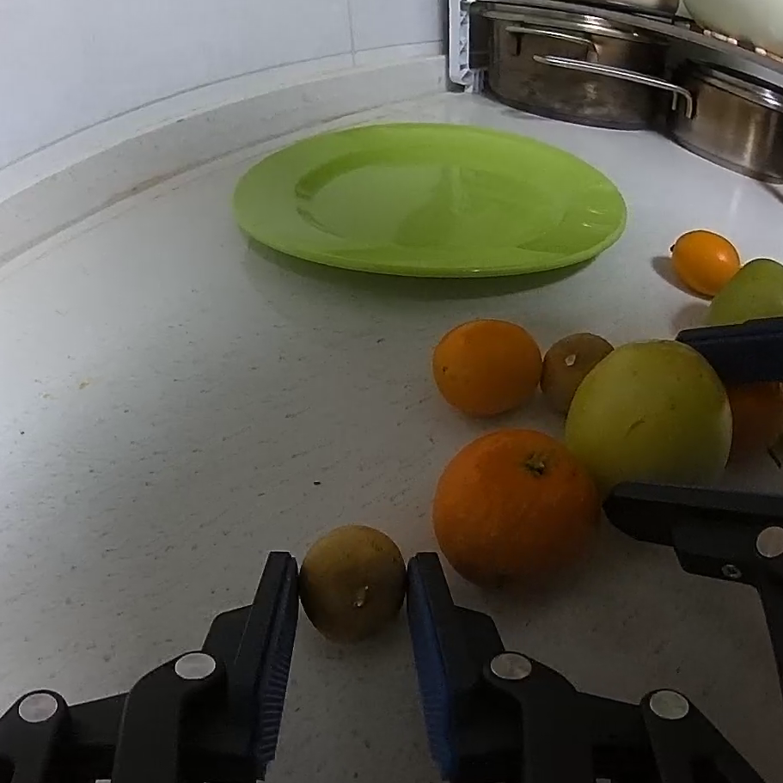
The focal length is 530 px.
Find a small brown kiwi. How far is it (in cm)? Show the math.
Location: (355, 565)
Opposite edges: (352, 525), (352, 640)
Size in pixels = 640 - 525 = 115 px
Actual size: about 2.7 cm
Distance = focal length * actual size / size in pixels = 530 * 2.7 / 115 = 12.4 cm
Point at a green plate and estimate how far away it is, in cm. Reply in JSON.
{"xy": [402, 200], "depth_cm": 28.1}
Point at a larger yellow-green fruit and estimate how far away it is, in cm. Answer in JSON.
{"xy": [651, 413], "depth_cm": 11.3}
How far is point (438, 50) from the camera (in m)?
0.480
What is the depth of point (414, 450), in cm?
16.7
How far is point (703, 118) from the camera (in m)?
0.353
